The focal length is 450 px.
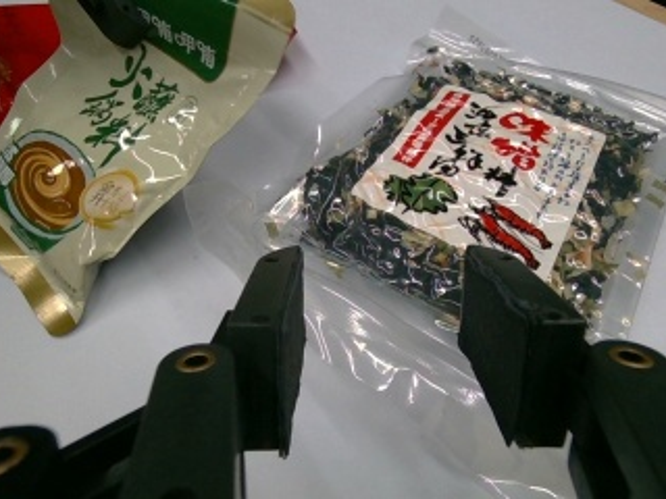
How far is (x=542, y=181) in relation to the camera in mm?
228

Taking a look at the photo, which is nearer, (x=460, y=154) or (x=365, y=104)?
(x=460, y=154)

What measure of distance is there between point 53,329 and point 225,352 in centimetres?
16.9

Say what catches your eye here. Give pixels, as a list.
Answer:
- clear bag [485,177]

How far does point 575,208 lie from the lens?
21.9 cm

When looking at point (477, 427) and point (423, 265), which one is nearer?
point (477, 427)

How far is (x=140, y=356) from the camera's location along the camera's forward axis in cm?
19.4

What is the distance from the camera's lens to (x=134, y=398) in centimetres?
18.3

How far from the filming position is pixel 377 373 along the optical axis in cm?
18.6

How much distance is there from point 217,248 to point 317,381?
0.085m

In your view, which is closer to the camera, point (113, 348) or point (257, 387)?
point (257, 387)

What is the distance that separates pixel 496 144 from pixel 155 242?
0.615 feet

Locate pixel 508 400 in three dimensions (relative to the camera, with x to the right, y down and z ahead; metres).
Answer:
(0.031, 0.026, 0.077)

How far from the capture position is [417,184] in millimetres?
227

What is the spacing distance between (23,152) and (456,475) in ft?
0.804

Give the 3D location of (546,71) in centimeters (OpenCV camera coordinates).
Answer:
(14.1, -11.8, 29.4)

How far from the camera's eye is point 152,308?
20.7 centimetres

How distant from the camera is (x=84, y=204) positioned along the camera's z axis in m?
0.210
